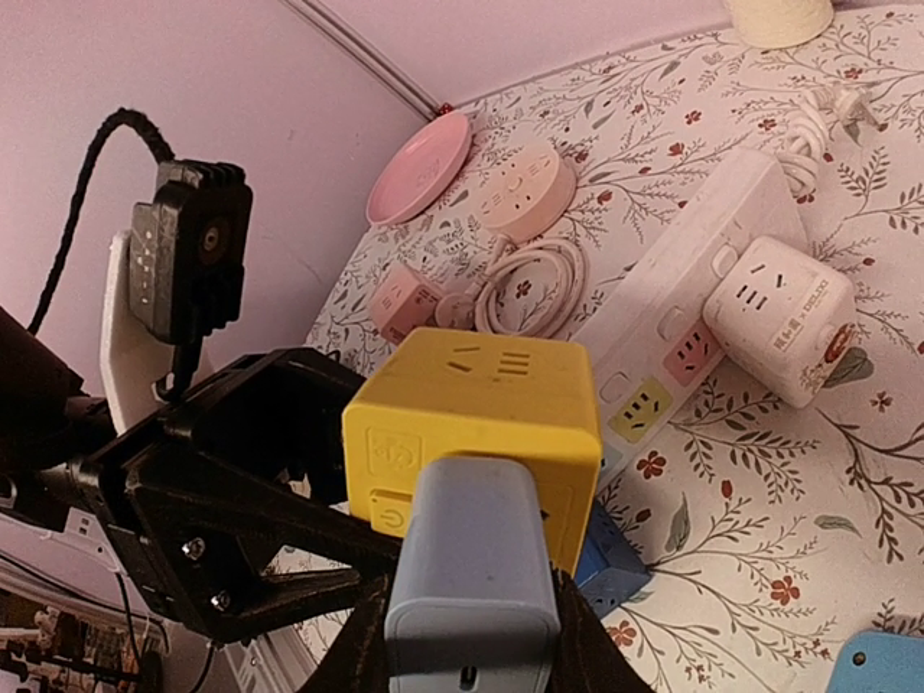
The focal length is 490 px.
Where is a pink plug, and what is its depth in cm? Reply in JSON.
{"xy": [406, 299], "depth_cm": 41.5}
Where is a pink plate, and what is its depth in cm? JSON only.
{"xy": [428, 162], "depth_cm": 67.7}
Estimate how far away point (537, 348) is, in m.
0.141
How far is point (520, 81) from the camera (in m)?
0.658
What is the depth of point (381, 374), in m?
0.121
